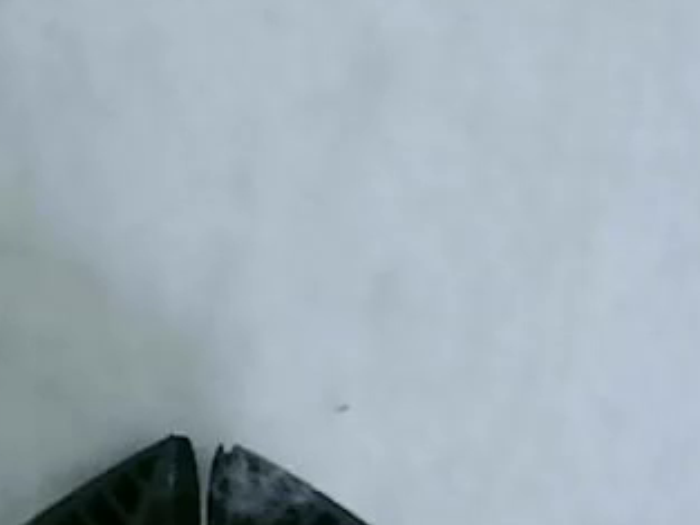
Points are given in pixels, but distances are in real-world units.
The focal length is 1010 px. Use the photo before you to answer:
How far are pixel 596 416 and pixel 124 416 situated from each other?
70 millimetres

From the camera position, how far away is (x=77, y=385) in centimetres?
13.1

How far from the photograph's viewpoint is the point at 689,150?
0.497 feet

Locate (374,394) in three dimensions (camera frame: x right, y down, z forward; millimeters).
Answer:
(4, 19, 143)

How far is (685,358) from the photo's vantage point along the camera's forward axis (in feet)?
0.509

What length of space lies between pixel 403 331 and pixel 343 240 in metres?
0.016

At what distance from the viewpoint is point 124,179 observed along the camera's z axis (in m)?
0.130

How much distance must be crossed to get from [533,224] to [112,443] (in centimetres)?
6.6

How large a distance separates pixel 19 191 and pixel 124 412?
3.2 cm

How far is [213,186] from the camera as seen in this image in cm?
13.4

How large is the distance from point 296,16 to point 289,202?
24 mm

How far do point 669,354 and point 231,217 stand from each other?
6.9 cm

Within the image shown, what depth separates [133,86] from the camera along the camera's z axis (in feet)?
0.426

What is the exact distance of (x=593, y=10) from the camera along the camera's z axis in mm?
145

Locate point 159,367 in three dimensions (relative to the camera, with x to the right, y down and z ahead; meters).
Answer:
(-0.026, 0.014, 0.134)

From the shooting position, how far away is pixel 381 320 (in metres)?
0.142

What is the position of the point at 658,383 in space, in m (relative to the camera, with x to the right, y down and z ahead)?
(0.046, 0.018, 0.155)

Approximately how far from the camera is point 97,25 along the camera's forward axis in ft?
0.420
